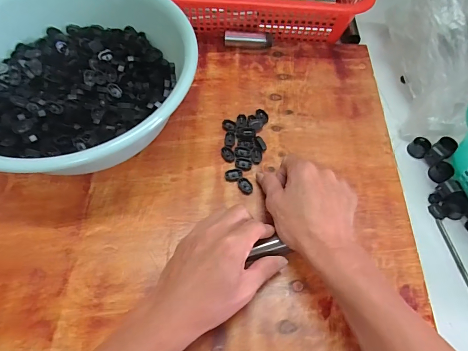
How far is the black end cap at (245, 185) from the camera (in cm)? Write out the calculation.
Edge pixels: (239, 179), (251, 193)
Physical size ~ 2.2 cm
Apparent size = sqrt((251 - 239)**2 + (193 - 179)**2) = 18 px
Focal length ~ 330 px
Depth = focal length * physical size / apparent size = 330 * 2.2 / 18 = 40.3 cm
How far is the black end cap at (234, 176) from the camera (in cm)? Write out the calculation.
Edge pixels: (224, 175), (242, 175)
Physical size ~ 2.2 cm
Apparent size = 242 - 224 = 18 px
Depth = focal length * physical size / apparent size = 330 * 2.2 / 18 = 40.3 cm
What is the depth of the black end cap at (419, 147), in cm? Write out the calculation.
Edge pixels: (425, 138), (412, 157)
Physical size ~ 3.1 cm
Apparent size = sqrt((425 - 412)**2 + (157 - 138)**2) = 23 px
Depth = focal length * physical size / apparent size = 330 * 3.1 / 23 = 44.5 cm
